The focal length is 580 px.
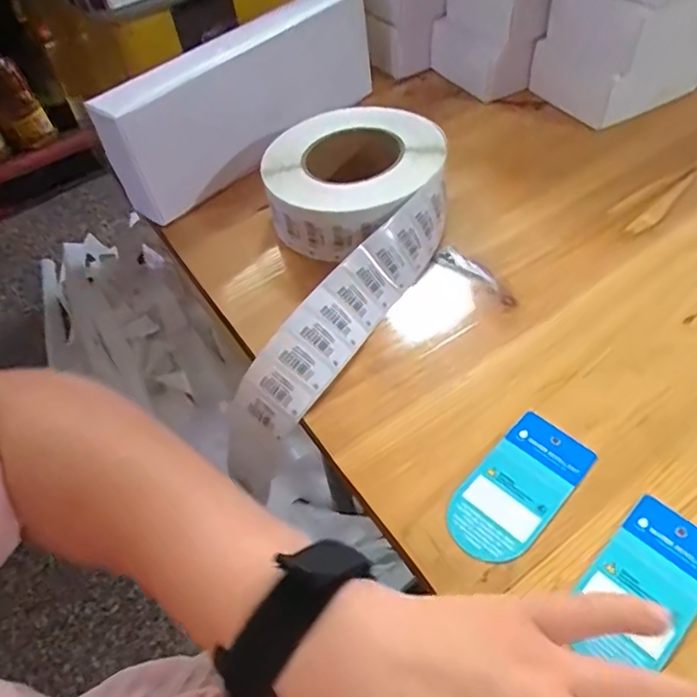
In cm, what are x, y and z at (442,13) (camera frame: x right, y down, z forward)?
(9.6, -34.4, 59.6)

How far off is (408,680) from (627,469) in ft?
0.627

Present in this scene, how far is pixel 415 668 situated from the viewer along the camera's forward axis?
0.664ft

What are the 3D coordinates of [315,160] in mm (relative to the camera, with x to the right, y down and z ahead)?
(-28, -156, 483)

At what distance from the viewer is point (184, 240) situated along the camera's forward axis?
21.62 inches

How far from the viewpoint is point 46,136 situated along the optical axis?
1.712m

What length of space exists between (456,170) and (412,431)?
0.267 metres

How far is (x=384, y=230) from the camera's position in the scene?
418 mm

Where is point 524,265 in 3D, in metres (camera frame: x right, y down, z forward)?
(0.133, -0.063, 0.440)

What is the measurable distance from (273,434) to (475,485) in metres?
0.132

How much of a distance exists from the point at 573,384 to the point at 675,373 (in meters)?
0.065

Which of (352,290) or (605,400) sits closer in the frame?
(605,400)

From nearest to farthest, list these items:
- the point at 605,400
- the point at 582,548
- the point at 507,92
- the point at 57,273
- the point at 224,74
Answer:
the point at 582,548, the point at 605,400, the point at 224,74, the point at 507,92, the point at 57,273

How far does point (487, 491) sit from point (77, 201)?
180.3cm

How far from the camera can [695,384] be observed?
14.07 inches

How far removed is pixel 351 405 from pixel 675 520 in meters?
0.190

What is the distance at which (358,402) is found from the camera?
0.371 m

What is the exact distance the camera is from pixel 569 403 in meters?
0.354

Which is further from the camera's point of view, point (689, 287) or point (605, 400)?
point (689, 287)

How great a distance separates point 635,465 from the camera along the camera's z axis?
1.074 ft

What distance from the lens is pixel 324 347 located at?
1.266ft

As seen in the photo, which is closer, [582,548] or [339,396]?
[582,548]

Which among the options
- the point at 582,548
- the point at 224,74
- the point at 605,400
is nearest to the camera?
the point at 582,548
